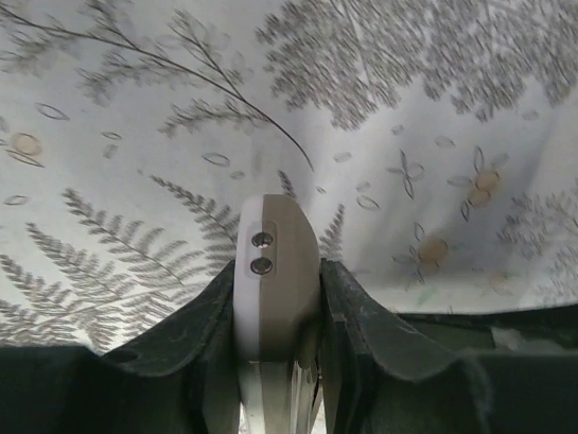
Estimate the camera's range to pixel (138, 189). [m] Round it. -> 0.16 meters
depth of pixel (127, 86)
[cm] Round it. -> 14 centimeters
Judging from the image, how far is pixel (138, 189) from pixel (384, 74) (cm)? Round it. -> 9 centimeters
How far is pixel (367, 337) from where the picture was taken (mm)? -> 84 millimeters
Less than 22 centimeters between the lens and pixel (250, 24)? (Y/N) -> Y
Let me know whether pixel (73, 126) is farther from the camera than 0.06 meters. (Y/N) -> Y
